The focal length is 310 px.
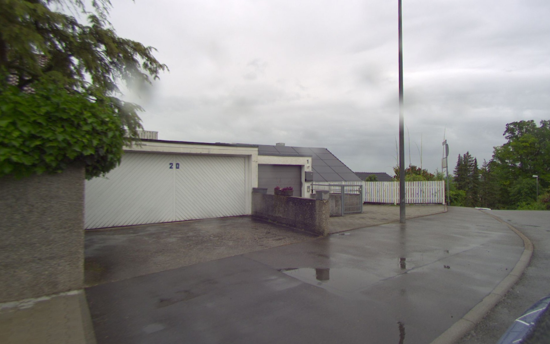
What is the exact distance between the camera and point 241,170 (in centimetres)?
1076

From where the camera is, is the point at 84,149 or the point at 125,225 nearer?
the point at 84,149

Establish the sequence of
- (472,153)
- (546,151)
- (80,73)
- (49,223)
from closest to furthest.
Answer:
1. (49,223)
2. (80,73)
3. (472,153)
4. (546,151)

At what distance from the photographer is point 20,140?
3345 mm

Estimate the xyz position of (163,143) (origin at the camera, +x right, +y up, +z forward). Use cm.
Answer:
(-323, 79, 897)

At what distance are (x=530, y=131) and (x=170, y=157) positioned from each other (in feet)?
297

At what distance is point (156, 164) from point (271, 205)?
3625 mm

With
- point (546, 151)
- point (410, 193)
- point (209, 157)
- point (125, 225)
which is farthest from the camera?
point (546, 151)

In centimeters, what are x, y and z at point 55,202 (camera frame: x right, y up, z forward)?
(-267, -36, 377)

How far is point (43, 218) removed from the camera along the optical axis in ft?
12.1

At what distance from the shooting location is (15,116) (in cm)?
338

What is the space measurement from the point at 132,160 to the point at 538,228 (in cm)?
1106

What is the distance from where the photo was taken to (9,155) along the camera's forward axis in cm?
333

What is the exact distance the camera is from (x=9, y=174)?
350 centimetres

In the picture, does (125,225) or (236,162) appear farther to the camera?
(236,162)

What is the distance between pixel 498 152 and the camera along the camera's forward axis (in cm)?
7815

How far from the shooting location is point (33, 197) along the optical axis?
3.63 meters

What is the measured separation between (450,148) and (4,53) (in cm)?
1595

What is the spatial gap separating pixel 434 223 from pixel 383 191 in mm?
6471

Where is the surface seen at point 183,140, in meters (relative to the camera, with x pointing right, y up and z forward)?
(-2.75, 0.91, 9.29)

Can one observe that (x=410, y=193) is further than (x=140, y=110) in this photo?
Yes

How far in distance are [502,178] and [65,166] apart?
9459 centimetres

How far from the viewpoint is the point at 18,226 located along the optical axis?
11.6 feet
